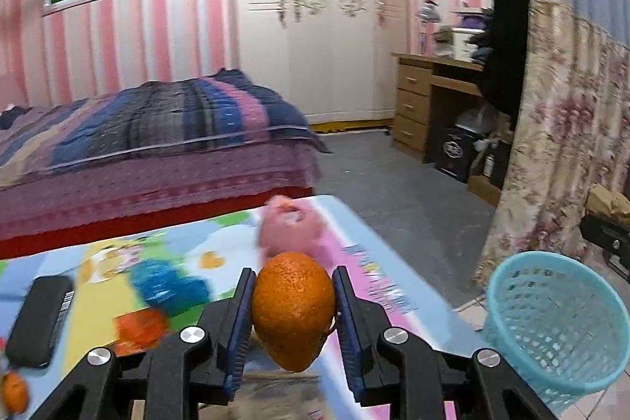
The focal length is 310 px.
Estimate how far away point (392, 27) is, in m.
2.45
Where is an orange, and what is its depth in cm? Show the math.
Location: (293, 295)
Endpoints: (252, 297), (331, 324)
Size in pixels = √((331 - 252)² + (324 - 297)²) = 83 px
Real size ≈ 2.8 cm
Distance = focal length · real size / size in pixels = 310 · 2.8 / 83 = 10.5 cm
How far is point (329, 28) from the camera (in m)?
2.31
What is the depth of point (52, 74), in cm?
218.6
